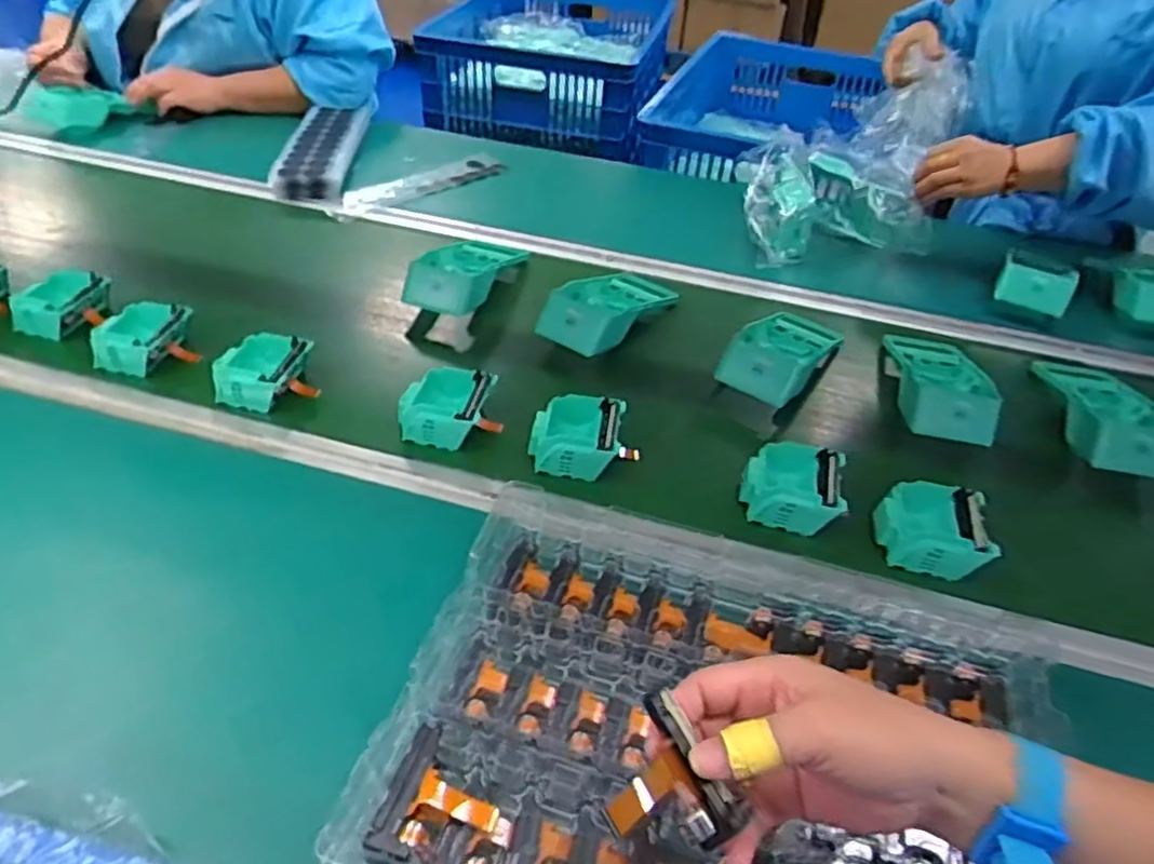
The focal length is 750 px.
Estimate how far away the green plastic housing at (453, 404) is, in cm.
70.4
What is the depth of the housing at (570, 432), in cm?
68.5
